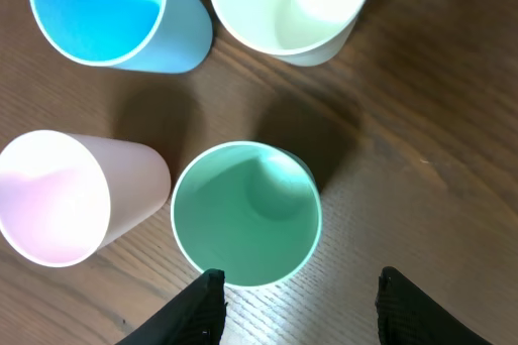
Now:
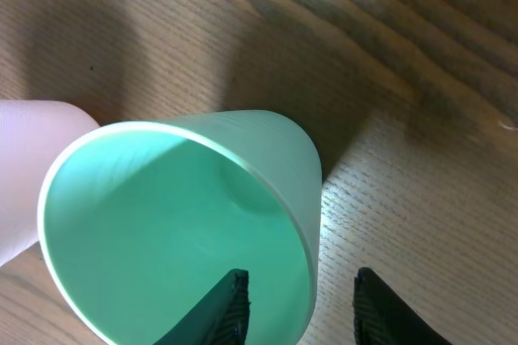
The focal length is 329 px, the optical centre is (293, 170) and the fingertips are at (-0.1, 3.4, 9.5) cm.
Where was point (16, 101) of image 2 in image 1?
[116, 140]
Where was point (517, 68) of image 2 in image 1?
[425, 128]
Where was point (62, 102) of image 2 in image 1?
[144, 145]
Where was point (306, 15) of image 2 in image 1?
[307, 97]
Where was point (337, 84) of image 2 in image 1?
[325, 136]
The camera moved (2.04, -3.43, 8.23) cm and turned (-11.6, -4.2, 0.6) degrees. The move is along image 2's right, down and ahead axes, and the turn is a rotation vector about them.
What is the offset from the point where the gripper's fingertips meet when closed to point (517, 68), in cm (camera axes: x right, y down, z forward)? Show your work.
In image 1: (425, 128)
Lens distortion: small
Corrected for the turn = (425, 128) rotated by (11.6, 4.2, -0.6) degrees = (461, 53)
Parallax in x = 461 - 517 = -56 px
Pixels from centre = 461 - 293 = 168 px
Depth = (focal length * move right - pixels from centre * move ahead) / parallax = (329 * 2.04 - 168 * 8.23) / (-56) = (671.16 - 1382.64) / (-56) = -711.48 / (-56) = 12.7 cm
Right of the camera: about 8.8 cm
Down from the camera: about -4.0 cm
From the fingertips = (right, down, depth) - fingertips = (8.8, -4.0, 12.7) - (-0.1, 3.4, 9.5) = (8.9, -7.4, 3.2) cm
Between the fingers? no
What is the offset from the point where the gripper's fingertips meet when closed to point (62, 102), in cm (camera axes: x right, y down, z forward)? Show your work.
In image 1: (144, 145)
Lens distortion: small
Corrected for the turn = (144, 145) rotated by (11.6, 4.2, -0.6) degrees = (167, 79)
Parallax in x = 167 - 62 = 105 px
Pixels from centre = 167 - 293 = -126 px
Depth = (focal length * move right - pixels from centre * move ahead) / parallax = (329 * 2.04 - (-126) * 8.23) / 105 = (671.16 - (-1036.98)) / 105 = 1708.14 / 105 = 16.3 cm
Right of the camera: about -11.6 cm
Down from the camera: about -3.4 cm
From the fingertips = (right, down, depth) - fingertips = (-11.6, -3.4, 16.3) - (-0.1, 3.4, 9.5) = (-11.5, -6.8, 6.8) cm
Between the fingers? no
